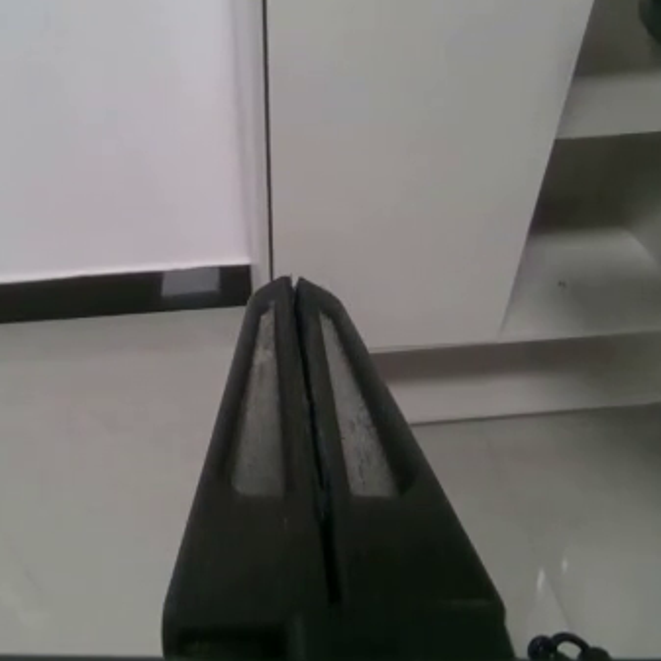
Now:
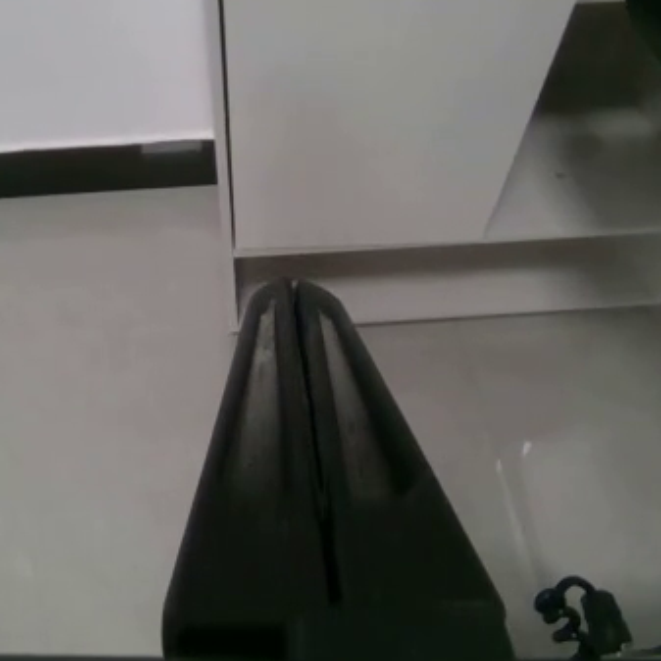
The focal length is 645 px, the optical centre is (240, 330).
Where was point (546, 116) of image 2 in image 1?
[544, 231]
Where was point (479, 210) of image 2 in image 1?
[492, 311]
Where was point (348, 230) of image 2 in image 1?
[375, 332]
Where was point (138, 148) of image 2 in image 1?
[179, 273]
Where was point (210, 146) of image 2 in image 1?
[245, 269]
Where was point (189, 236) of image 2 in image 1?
[225, 350]
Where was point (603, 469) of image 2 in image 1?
[638, 559]
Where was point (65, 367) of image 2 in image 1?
[113, 469]
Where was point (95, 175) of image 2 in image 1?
[139, 298]
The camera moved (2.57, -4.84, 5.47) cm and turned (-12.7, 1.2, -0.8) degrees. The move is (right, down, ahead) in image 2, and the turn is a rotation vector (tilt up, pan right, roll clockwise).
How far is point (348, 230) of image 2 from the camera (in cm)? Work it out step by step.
In image 1: (375, 332)
Lens distortion: small
Corrected for the turn = (375, 332) rotated by (12.7, -1.2, 0.8) degrees = (365, 189)
Shift in y = 189 - 230 = -41 px
Pixels from centre = 189 - 330 = -141 px
Depth = (focal length × move down - pixels from centre × move ahead) / shift = (645 × (-4.84) - (-141) × 5.47) / (-41) = (-3121.8 - (-771.27)) / (-41) = -2350.53 / (-41) = 57.3 cm
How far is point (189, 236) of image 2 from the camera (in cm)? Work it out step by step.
In image 1: (225, 350)
Lens distortion: small
Corrected for the turn = (225, 350) rotated by (12.7, -1.2, 0.8) degrees = (212, 205)
Shift in y = 205 - 236 = -31 px
Pixels from centre = 205 - 330 = -125 px
Depth = (focal length × move down - pixels from centre × move ahead) / shift = (645 × (-4.84) - (-125) × 5.47) / (-31) = (-3121.8 - (-683.75)) / (-31) = -2438.05 / (-31) = 78.6 cm
